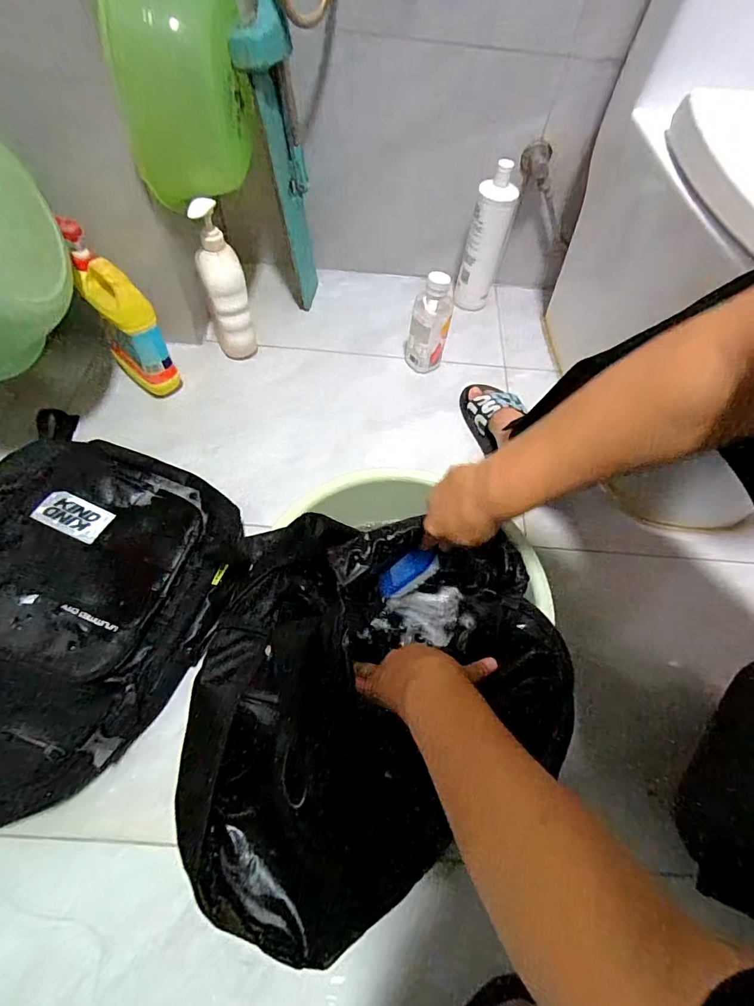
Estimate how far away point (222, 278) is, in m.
0.741
